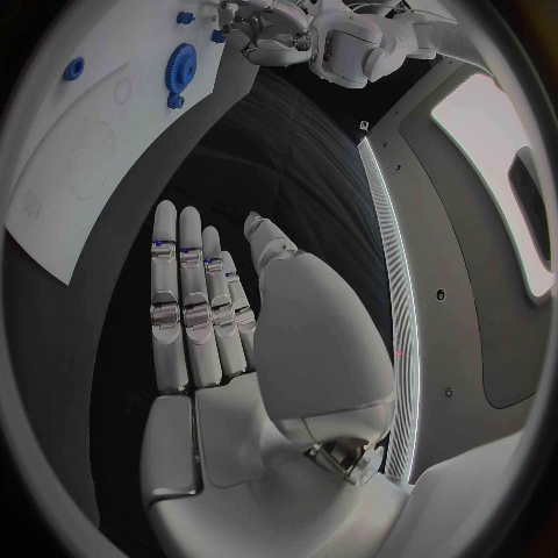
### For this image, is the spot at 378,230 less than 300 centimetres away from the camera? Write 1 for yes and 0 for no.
1

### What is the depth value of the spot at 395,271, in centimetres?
About 122.1 centimetres.

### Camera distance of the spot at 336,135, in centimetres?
It's roughly 168.1 centimetres from the lens.

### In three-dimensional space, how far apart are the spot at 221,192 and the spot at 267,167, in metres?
Straight line: 0.323 metres.

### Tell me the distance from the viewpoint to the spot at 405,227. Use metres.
1.217 metres, roughly.

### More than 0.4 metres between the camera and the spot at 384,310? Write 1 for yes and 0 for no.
1

